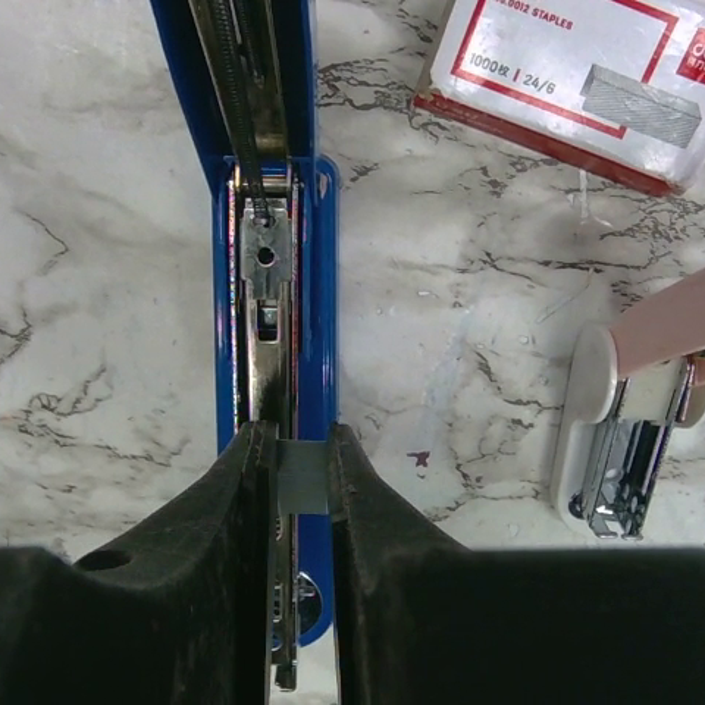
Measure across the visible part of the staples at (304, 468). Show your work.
Actual size ≈ 1.6 cm
Edge pixels: (304, 441), (304, 513)
Size in the image = 513 − 441 = 72 px
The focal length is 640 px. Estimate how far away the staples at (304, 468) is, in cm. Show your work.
Depth = focal length × actual size ÷ size in the image = 640 × 1.6 ÷ 72 = 14.2 cm
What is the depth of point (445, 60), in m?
0.141
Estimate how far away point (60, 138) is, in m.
0.166
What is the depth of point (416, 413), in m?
0.186
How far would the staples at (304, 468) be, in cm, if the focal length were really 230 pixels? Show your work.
Depth = focal length × actual size ÷ size in the image = 230 × 1.6 ÷ 72 = 5.1 cm
